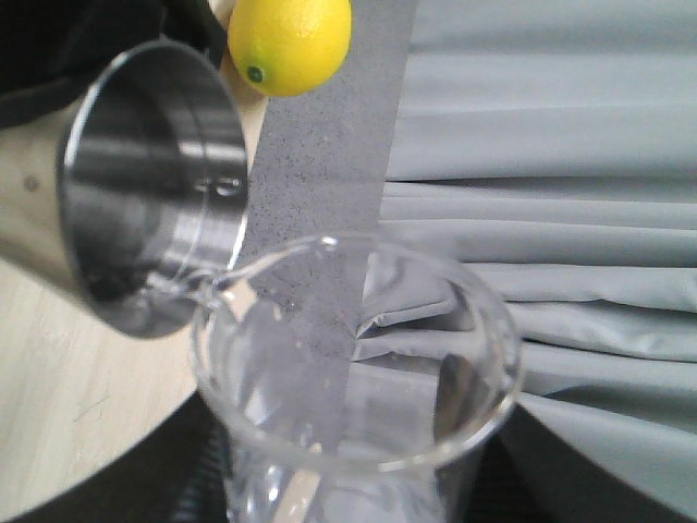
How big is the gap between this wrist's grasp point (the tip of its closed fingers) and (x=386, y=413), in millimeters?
18

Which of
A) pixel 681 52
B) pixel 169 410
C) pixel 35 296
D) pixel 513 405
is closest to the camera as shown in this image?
pixel 513 405

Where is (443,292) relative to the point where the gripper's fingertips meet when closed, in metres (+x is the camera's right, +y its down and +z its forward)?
(0.020, -0.022, 0.002)

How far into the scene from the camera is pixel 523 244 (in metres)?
0.594

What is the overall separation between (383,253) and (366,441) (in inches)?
1.74

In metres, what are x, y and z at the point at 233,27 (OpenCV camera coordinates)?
(-0.060, -0.113, 0.274)

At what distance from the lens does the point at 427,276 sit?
12.3 centimetres

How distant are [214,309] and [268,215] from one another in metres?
0.322

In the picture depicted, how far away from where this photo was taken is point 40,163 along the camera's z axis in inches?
4.20

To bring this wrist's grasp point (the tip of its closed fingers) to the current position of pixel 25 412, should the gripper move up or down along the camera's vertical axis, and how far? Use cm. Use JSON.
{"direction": "down", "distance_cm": 3.0}

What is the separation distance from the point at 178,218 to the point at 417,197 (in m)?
0.543

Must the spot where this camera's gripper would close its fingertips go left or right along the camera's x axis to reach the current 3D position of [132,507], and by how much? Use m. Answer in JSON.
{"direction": "left", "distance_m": 0.027}

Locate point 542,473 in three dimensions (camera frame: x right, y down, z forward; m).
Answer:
(0.026, 0.030, 0.073)

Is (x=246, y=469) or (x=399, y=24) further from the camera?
(x=399, y=24)

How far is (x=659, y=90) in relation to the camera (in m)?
0.633

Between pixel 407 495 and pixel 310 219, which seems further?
pixel 310 219

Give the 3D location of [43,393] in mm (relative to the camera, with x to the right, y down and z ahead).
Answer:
(-121, 56, 211)

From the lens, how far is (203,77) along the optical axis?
0.406 feet

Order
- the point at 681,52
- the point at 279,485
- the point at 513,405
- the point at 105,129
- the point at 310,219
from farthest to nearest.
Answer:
the point at 681,52 > the point at 310,219 > the point at 105,129 > the point at 513,405 > the point at 279,485

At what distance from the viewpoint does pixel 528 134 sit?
2.092ft

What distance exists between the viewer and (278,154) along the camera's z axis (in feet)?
1.340

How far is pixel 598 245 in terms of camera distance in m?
0.565

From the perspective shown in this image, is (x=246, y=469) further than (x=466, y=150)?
No

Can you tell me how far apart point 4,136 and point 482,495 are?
11.5cm

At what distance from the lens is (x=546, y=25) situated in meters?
0.688

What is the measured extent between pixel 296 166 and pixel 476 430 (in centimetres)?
36.8

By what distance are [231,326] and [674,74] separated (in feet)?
2.381
